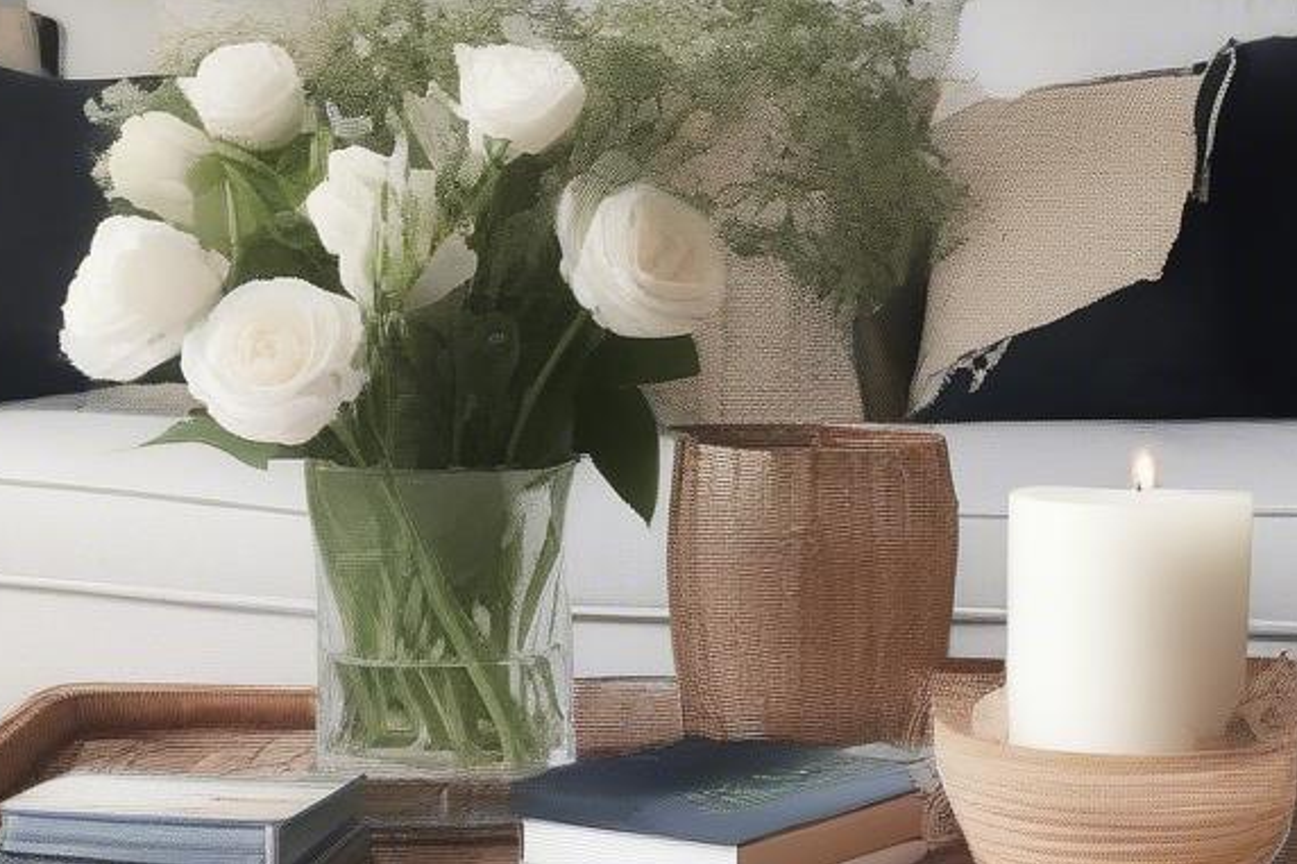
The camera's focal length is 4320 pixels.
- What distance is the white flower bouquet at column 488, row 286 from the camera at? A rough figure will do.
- 229 cm
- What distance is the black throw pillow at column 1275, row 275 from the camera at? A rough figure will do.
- 371 cm
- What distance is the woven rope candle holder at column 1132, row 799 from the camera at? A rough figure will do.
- 208 cm
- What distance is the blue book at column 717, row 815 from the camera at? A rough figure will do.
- 212 cm
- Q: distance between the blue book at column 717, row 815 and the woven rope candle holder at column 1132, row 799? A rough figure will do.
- 20 cm
